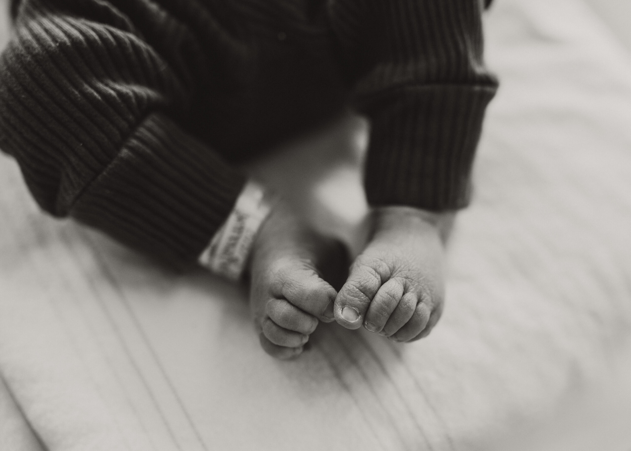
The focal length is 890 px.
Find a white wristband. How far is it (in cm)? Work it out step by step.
Pixel: (236, 234)
Opposite edges: (216, 273), (260, 186)
Apparent size = sqrt((260 - 216)^2 + (273 - 186)^2) = 97 px
Actual size ≈ 3.2 cm
Distance from the camera = focal length * actual size / apparent size = 890 * 3.2 / 97 = 29.4 cm
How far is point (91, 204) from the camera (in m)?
0.273
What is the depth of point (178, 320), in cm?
29.1
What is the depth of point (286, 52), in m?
0.306
